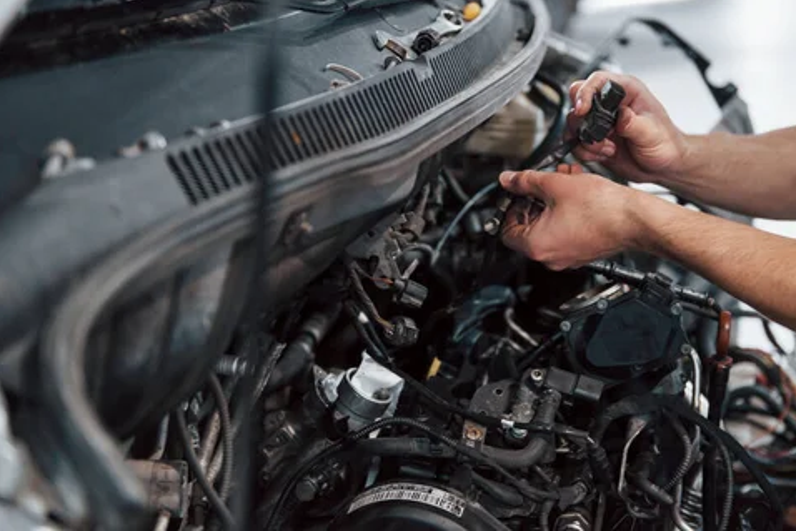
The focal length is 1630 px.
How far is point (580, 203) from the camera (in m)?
1.650
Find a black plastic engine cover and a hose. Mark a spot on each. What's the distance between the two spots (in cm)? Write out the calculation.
Black plastic engine cover: at (626, 335), depth ≈ 165.8 cm
Hose: at (460, 450), depth ≈ 156.5 cm
Gap in the image plane ≈ 19.6 cm
Depth gap = 165.8 - 156.5 = 9.3 cm
Straight-line distance = √(gap in the image plane² + depth gap²) = √(19.6² + 9.3²) = 21.7 cm
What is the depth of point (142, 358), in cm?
129.2
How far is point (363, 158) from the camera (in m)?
1.448
